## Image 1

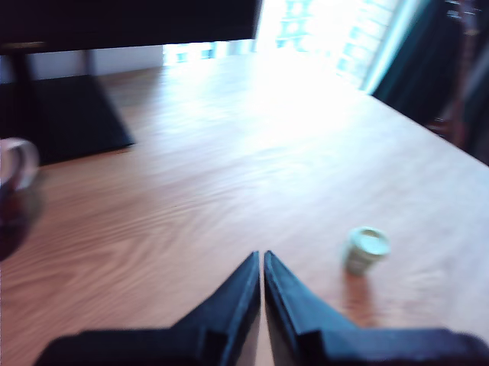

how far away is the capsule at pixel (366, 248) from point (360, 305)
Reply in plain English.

The distance is about 5.2 centimetres.

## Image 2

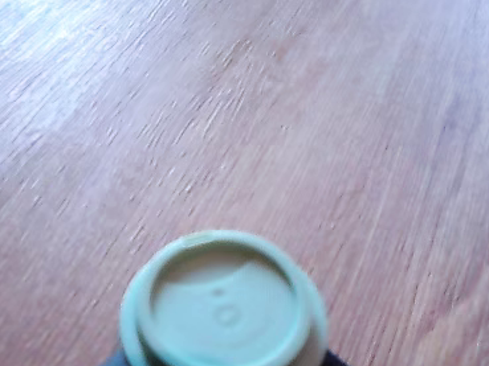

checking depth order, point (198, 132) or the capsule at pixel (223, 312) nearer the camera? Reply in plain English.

The capsule at pixel (223, 312) is closest.

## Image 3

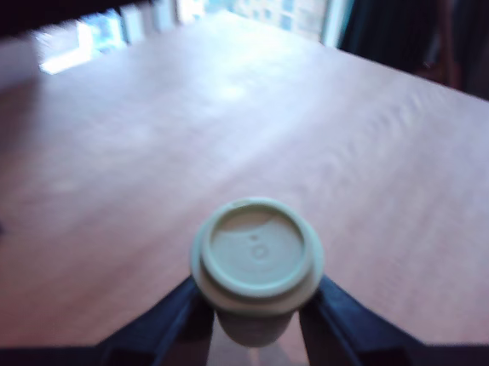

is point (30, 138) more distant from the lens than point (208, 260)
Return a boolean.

True

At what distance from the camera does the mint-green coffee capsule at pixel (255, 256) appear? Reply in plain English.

About 9.7 centimetres.

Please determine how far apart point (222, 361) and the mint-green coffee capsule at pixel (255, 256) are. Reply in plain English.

~14.2 centimetres

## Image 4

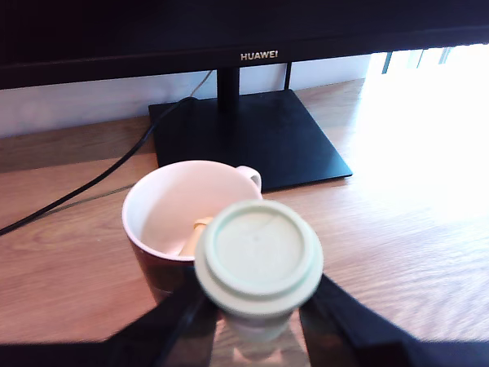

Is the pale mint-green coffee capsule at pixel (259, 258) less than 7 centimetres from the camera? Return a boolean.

False

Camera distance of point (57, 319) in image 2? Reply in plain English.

14.4 centimetres from the camera.

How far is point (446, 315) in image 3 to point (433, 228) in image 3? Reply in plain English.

It comes to 7.3 centimetres.

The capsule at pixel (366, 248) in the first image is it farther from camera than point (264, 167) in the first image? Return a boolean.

False

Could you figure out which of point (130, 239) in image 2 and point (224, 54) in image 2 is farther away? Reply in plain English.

That would be point (224, 54) in image 2.

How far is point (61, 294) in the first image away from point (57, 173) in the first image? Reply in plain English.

About 15.3 centimetres.

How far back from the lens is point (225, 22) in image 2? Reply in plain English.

Depth: 25.4 centimetres.

